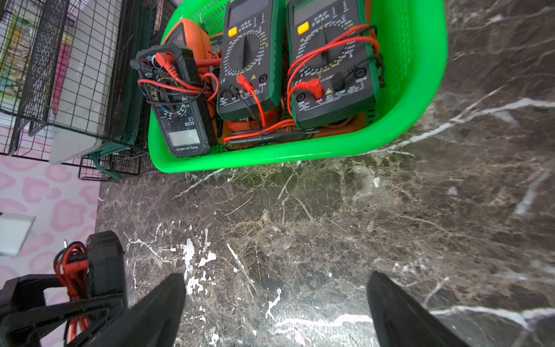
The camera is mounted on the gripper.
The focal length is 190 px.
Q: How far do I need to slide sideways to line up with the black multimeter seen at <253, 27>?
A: My estimate is 1.1 in to the left.
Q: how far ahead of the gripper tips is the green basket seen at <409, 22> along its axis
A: 5.1 in more.
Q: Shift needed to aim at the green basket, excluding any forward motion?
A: Approximately 4.2 in to the right and 4.7 in up.
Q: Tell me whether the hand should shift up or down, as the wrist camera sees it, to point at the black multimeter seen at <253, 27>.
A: Direction: up.
